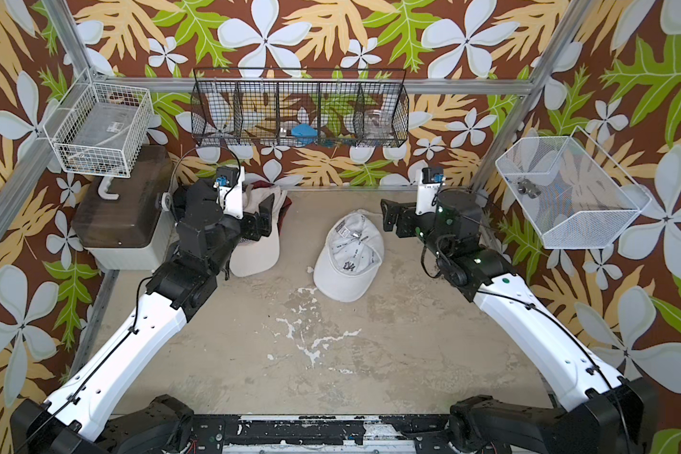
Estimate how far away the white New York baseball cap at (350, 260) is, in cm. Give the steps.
Opposite edges: (322, 251), (379, 269)
Real size ≈ 17.1 cm
Apparent size = √((379 − 322)² + (269 − 251)²) = 60 px
Focal length ≈ 350 px
Distance = focal length × real size ÷ apparent size = 350 × 17.1 ÷ 60 = 99.8 cm
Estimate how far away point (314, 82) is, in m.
0.933
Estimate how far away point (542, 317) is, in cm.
47.9
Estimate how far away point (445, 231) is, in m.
0.589
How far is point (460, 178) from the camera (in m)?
1.249
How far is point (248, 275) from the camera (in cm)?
100.2
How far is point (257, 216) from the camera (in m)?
0.619
